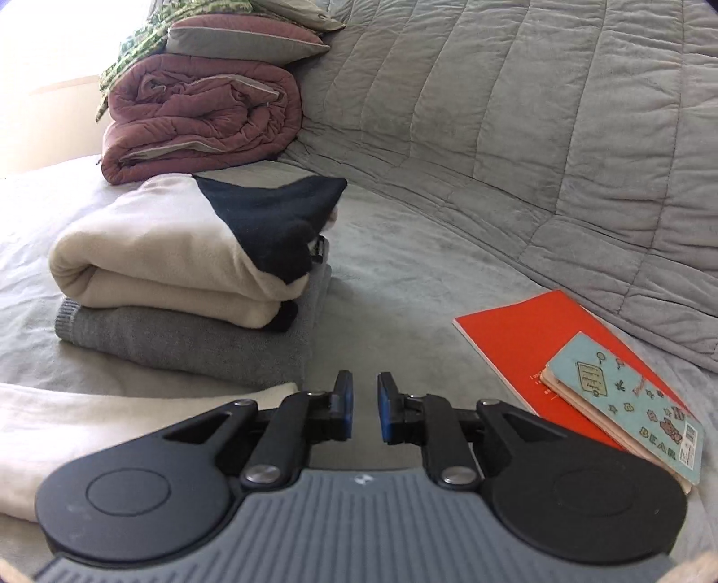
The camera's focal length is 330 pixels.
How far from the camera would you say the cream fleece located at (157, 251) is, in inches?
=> 6 inches
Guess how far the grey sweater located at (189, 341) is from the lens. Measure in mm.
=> 171 millimetres
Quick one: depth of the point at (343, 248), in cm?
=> 36 centimetres
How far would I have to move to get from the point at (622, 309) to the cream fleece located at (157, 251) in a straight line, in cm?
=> 40 centimetres
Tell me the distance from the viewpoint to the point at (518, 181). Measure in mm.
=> 395 millimetres
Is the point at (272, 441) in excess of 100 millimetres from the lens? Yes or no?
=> no
